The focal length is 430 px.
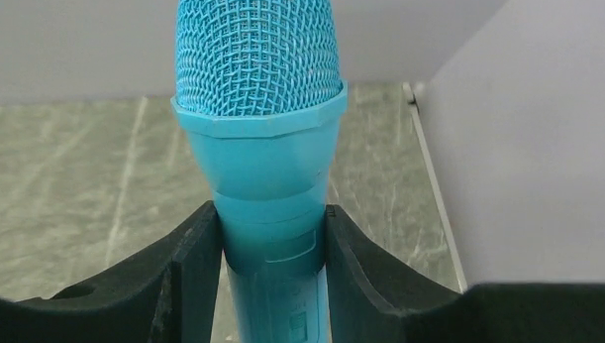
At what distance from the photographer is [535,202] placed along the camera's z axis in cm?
43.4

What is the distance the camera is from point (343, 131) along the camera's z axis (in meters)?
0.529

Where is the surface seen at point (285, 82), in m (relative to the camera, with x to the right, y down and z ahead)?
(-0.004, -0.021, 0.103)

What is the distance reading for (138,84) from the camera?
17.88 inches

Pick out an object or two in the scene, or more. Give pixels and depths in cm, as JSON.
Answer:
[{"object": "blue microphone", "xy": [257, 148], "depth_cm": 10.6}]

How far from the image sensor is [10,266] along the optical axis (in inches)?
15.75

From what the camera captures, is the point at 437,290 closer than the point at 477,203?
Yes

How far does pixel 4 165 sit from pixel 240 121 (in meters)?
0.433

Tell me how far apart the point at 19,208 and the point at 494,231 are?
505 millimetres

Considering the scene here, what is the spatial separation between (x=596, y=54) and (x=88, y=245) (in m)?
0.489

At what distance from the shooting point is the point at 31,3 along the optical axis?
31.6 cm

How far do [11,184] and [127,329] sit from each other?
0.445m

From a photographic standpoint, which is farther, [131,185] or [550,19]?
[131,185]

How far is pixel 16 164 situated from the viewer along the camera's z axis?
0.428m

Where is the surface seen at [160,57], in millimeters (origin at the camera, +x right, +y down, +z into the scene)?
(-141, -112, 417)

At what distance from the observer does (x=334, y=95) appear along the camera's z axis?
114 millimetres

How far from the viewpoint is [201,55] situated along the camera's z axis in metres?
0.103

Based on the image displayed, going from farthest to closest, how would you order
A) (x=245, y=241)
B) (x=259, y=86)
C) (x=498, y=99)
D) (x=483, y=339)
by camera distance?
(x=498, y=99) > (x=245, y=241) > (x=259, y=86) > (x=483, y=339)
